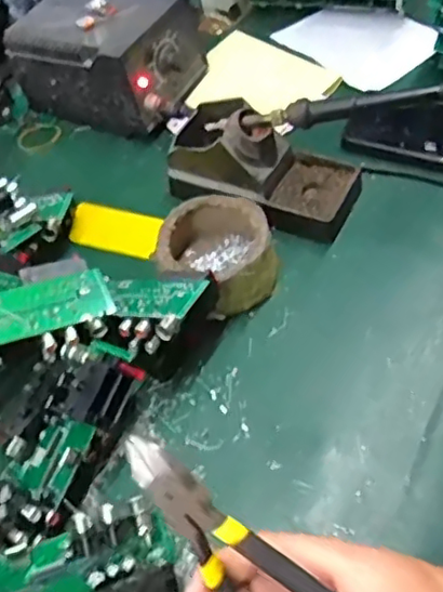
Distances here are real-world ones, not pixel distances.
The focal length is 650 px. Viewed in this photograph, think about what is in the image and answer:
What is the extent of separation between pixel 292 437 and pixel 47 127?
15.81 inches

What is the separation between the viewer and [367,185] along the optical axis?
53.7cm

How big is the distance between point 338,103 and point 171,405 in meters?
0.251

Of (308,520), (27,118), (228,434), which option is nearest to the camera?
(308,520)

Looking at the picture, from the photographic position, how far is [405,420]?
0.414 m

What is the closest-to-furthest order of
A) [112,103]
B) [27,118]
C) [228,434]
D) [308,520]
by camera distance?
[308,520], [228,434], [112,103], [27,118]

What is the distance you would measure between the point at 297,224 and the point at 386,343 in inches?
4.79

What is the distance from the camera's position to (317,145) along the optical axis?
1.919 feet

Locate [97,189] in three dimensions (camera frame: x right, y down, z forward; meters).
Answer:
(-0.111, -0.097, 0.609)

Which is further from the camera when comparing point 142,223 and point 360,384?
point 142,223

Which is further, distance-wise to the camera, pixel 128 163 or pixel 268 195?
pixel 128 163

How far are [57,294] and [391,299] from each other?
237 mm

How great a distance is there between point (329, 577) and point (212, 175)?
1.096ft

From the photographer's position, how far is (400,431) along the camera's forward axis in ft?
1.349

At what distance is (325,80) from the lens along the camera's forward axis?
65.5 cm

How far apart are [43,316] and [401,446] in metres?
0.239

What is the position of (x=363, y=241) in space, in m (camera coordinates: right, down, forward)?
(0.114, -0.043, 0.509)

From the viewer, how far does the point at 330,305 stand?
0.477m

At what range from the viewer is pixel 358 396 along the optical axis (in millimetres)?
433

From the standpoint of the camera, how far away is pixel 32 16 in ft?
2.060

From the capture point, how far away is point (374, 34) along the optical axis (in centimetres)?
70.3

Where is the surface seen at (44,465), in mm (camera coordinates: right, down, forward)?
(-105, 102, 413)

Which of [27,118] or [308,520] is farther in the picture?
[27,118]
